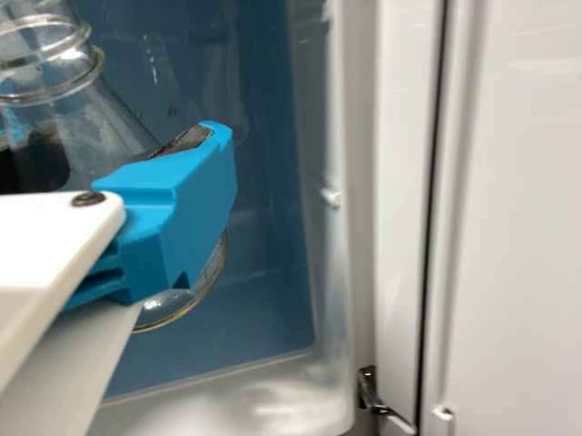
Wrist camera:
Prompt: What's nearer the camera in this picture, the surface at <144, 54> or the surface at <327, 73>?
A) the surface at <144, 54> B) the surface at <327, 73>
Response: B

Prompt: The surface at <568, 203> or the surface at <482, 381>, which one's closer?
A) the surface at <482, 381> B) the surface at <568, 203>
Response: B

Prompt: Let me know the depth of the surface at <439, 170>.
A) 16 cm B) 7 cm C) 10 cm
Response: A

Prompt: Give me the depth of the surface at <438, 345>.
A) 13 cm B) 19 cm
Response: B

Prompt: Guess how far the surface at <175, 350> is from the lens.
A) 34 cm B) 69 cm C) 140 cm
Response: A

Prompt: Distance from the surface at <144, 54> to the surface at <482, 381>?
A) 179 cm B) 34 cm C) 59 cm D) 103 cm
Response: B

